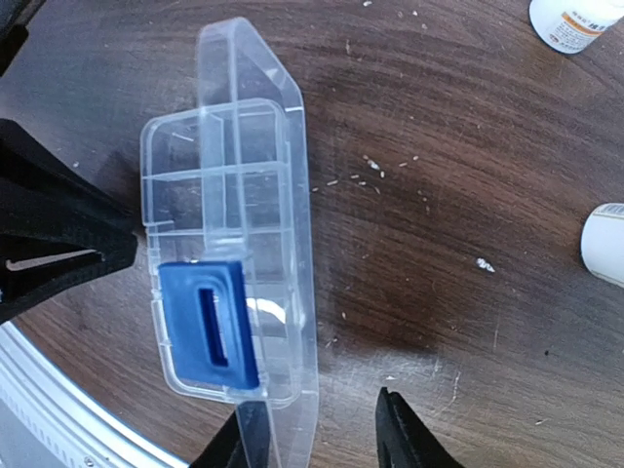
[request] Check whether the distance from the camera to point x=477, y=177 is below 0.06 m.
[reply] no
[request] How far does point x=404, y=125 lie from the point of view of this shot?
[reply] 0.13 m
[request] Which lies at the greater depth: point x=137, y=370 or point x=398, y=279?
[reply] point x=137, y=370
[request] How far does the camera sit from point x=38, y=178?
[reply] 0.10 m
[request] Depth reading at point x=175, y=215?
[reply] 0.15 m
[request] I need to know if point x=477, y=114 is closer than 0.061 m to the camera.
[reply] no
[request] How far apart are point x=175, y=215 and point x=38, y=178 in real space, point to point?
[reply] 0.07 m
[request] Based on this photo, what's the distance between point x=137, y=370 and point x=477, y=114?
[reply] 0.22 m
